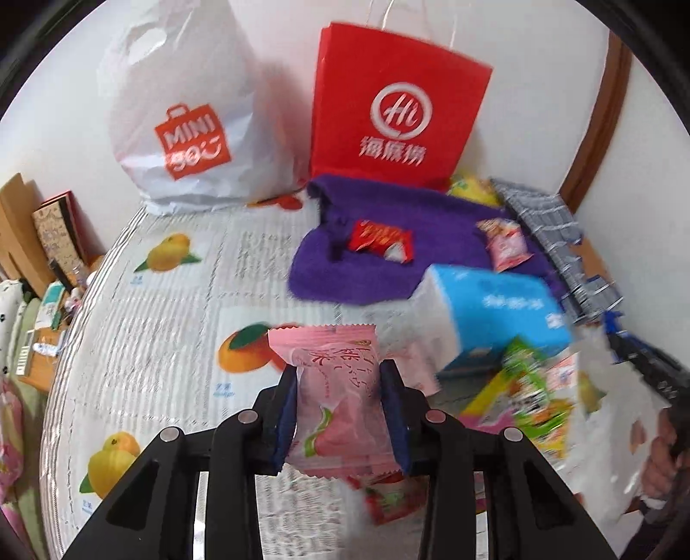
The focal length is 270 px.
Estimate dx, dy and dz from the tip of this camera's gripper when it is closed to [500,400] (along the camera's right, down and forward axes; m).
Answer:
(0.105, 0.032, 0.012)

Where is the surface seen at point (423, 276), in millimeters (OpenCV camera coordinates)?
(77, -22, 241)

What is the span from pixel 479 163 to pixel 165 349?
0.628 metres

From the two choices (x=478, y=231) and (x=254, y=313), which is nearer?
(x=254, y=313)

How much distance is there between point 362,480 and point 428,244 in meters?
0.294

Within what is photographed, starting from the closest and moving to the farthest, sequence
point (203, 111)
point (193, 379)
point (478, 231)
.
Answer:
point (193, 379) < point (203, 111) < point (478, 231)

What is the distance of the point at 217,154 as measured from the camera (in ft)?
0.863

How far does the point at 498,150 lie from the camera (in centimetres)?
43.8

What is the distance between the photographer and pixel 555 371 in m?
0.192

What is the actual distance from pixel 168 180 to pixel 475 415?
0.409 meters

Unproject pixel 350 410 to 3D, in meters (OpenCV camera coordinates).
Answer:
(0.004, 0.044, 0.098)

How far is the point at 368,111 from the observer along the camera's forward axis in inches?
11.40

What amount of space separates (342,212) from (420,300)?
168 mm

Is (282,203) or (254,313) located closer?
(254,313)

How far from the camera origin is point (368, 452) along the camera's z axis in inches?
3.54

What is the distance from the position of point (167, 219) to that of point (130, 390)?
9.87 inches

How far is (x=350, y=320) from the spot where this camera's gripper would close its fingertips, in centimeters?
11.1

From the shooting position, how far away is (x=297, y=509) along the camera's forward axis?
5.10 inches

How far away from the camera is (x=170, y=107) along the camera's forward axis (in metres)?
0.196

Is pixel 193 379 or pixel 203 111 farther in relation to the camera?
pixel 203 111

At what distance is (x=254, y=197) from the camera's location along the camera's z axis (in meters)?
0.341

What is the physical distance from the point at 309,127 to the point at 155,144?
0.253 metres

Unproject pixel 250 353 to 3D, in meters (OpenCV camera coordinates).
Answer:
(-0.073, 0.044, 0.203)

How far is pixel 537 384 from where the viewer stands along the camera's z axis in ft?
0.470

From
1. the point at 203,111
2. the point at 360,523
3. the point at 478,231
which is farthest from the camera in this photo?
the point at 478,231

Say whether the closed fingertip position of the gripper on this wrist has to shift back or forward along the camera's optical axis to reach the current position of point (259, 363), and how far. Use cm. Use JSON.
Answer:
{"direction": "forward", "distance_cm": 6.9}

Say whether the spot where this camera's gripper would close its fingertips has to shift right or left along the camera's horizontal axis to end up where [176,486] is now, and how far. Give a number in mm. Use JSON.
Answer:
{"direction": "left", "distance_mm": 44}
